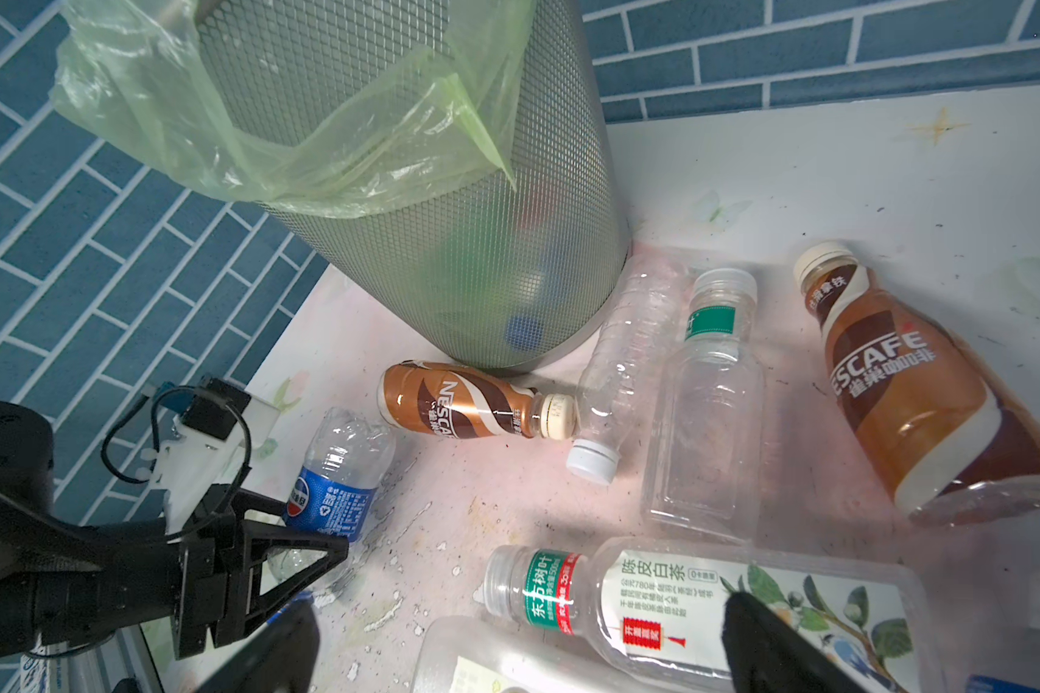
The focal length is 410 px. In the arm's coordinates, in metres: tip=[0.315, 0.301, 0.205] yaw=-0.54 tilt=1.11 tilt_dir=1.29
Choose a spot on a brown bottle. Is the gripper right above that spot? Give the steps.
Brown bottle: pixel (966, 460)
Where the gripper would land: (643, 643)
Error right in the image: about 0.144 m
Error up in the image: about 0.056 m
Image right, in the arm's axes = (cos(yaw), sin(yaw)) = (cos(-0.54), sin(-0.54)) = (0.858, -0.514)
Image up, in the arm's axes = (-sin(yaw), cos(yaw)) = (0.514, 0.858)
Move = error right * image right + error up * image up = 0.144 * (0.858, -0.514) + 0.056 * (0.514, 0.858) = (0.152, -0.026) m
Goal = tip + move = (0.315, 0.301) + (0.152, -0.026) = (0.467, 0.275) m
Distance to move = sqrt(0.152^2 + (-0.026)^2) = 0.154 m
Lined up (within 0.02 m)? 0.154 >= 0.02, so no
